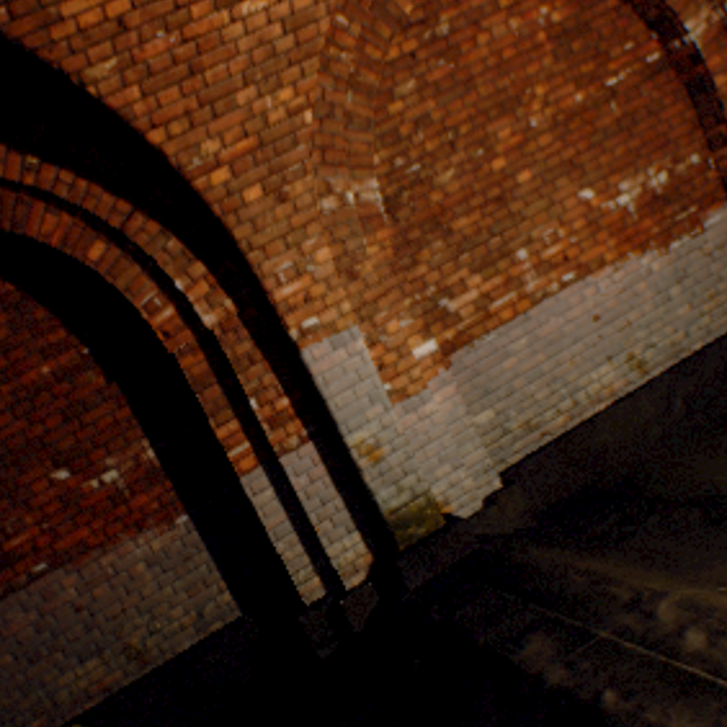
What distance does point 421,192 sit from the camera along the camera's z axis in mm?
6706

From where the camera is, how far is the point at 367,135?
6.21 metres

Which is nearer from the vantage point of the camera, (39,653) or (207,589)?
(39,653)

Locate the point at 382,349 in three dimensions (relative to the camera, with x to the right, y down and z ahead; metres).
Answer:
(0.10, -0.07, 6.04)

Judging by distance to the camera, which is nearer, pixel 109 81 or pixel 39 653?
pixel 109 81

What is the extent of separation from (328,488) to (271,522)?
0.48 meters

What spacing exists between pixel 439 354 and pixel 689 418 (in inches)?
100

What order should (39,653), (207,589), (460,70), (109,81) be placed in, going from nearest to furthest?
1. (109,81)
2. (39,653)
3. (207,589)
4. (460,70)

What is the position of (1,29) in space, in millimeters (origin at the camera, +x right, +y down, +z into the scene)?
(-1781, -1608, 4010)

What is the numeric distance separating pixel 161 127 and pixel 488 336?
3189 mm

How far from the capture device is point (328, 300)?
18.5ft

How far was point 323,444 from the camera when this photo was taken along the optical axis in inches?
230

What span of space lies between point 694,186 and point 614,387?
1891mm

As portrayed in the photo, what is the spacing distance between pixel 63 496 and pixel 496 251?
391 cm

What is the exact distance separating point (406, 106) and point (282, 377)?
7.92ft

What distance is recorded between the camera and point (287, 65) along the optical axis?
17.0ft

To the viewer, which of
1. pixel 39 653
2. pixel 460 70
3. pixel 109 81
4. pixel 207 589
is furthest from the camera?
pixel 460 70

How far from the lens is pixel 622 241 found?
7422 mm

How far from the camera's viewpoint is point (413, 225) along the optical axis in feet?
21.9

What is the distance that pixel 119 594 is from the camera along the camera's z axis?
5.92m

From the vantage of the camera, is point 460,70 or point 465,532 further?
point 460,70

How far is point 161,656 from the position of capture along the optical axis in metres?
6.02

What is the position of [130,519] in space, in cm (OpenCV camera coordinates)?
(-178, 119, 598)
